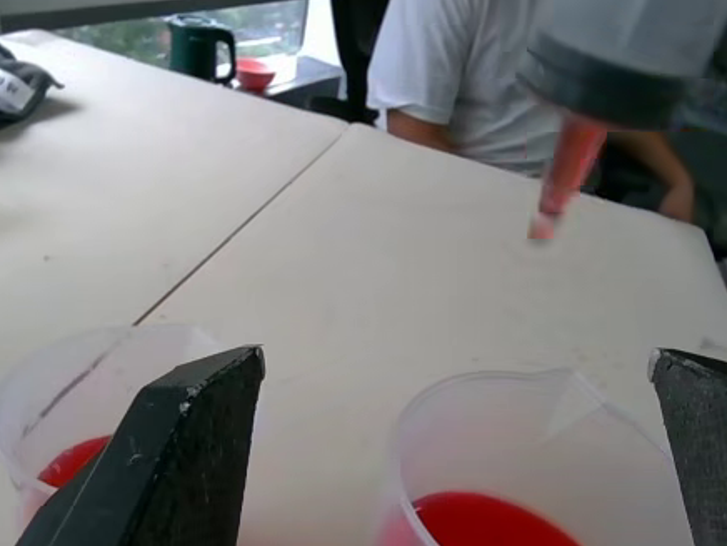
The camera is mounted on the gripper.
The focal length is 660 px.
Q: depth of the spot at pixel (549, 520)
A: 0.220 m
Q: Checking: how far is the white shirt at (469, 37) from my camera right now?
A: 0.908 m
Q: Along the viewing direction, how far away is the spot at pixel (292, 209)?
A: 0.511 m
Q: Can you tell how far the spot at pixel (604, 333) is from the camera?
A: 0.439 m
